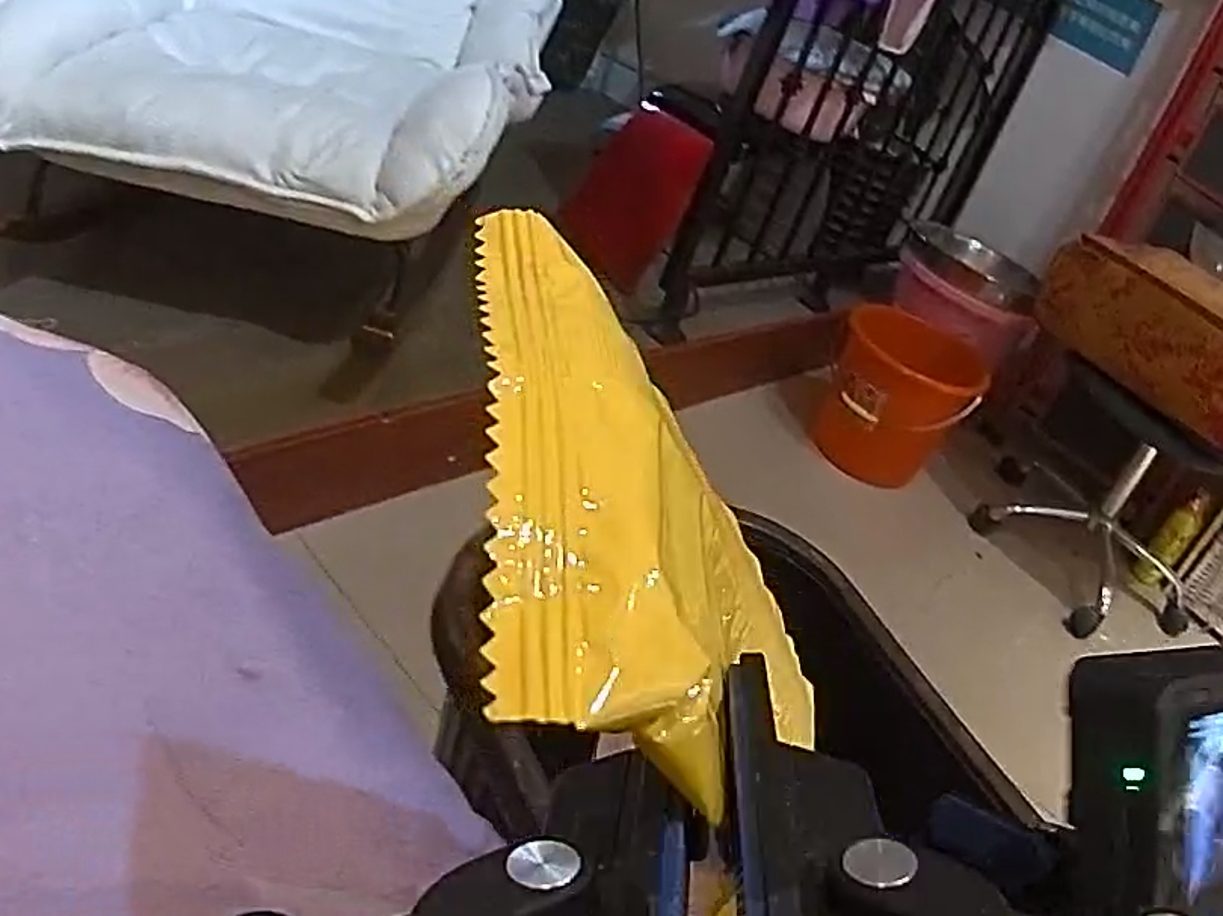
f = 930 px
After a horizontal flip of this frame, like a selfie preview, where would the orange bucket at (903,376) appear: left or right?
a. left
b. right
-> a.
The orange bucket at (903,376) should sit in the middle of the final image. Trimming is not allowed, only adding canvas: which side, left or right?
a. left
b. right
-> b.
